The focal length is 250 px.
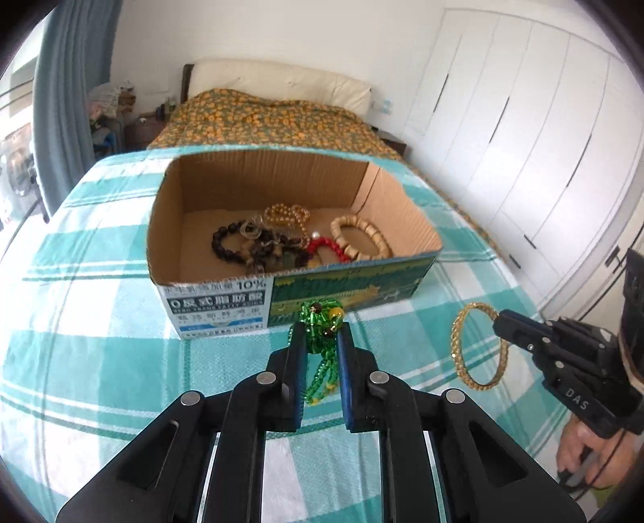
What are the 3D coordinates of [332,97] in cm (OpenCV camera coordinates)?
(12.0, -156.1, 190.9)

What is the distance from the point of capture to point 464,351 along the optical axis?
26.2 cm

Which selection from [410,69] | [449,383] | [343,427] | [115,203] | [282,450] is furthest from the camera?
[410,69]

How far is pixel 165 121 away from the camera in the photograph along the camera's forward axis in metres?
1.580

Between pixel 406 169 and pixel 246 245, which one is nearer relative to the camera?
pixel 246 245

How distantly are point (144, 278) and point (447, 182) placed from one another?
8.180 feet

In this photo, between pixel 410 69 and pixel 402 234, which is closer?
pixel 402 234

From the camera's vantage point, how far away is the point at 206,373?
7.29 inches

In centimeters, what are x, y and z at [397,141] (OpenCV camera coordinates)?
(83.9, -134.8, 233.8)

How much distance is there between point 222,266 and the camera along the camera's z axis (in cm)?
26.8

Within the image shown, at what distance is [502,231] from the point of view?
5.260ft

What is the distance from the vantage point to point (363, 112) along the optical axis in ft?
6.895

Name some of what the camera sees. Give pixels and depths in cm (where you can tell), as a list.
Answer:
- cardboard box (217, 305): 18.0 cm
- green bead necklace (322, 322)

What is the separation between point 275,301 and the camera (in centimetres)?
20.1

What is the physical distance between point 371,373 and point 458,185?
2.420 m

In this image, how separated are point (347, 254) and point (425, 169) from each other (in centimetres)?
250.4

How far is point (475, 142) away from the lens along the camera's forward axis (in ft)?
5.529

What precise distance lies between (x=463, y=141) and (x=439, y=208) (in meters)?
1.943
